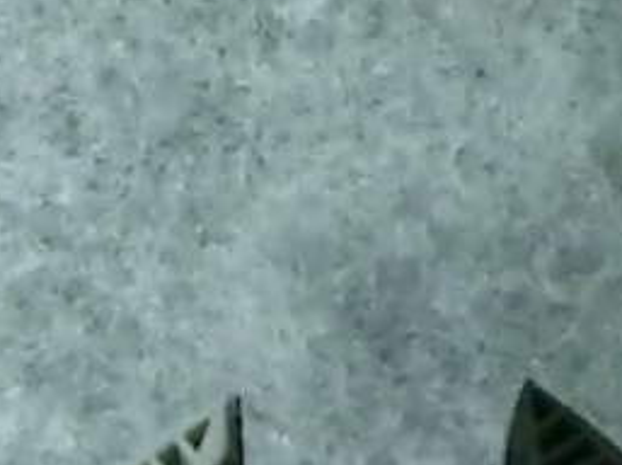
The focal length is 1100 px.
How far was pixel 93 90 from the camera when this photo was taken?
153 millimetres

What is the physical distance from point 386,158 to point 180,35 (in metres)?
0.033

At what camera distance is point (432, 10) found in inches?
5.98

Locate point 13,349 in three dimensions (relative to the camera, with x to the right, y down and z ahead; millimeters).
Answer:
(-41, 16, 153)

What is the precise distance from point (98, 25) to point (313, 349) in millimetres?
53

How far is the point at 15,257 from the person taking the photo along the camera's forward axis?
0.153 meters

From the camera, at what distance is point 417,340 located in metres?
0.150

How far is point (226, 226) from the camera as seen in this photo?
5.99 inches

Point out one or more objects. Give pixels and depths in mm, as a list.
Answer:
- grey carpet (320,27): 153 mm

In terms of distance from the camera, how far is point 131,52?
152 mm

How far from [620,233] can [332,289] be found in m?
0.040

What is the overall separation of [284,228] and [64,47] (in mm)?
39

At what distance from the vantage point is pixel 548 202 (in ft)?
0.487

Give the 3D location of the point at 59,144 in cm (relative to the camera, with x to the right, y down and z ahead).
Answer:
(-3.5, -1.2, 15.3)

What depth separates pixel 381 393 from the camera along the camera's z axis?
15.0cm
